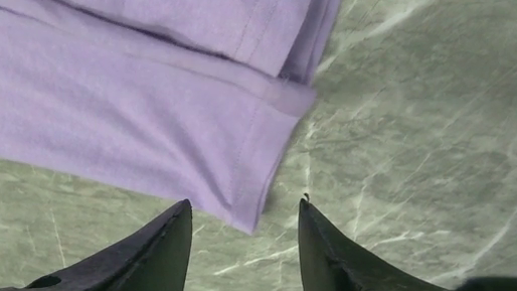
From the jaws, how far left or right is the purple cloth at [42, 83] in cm?
Left 10.8 cm.
Approach-axis distance from fingertips to the purple cloth, please. Measure in cm.
8.2 cm.
